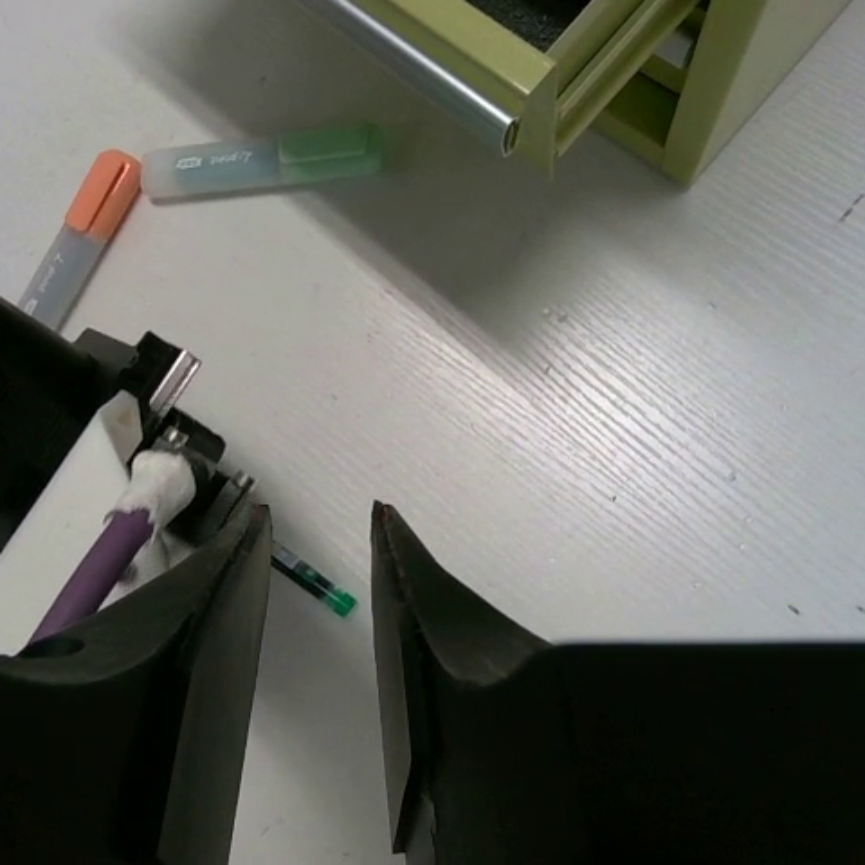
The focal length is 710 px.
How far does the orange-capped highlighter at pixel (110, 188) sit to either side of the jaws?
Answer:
Left by 4.4 inches
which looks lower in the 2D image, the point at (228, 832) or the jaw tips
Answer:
The point at (228, 832)
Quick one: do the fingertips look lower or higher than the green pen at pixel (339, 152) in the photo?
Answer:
Lower
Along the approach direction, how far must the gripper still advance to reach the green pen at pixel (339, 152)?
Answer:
8.5 inches
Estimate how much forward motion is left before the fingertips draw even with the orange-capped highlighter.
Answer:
9.0 inches
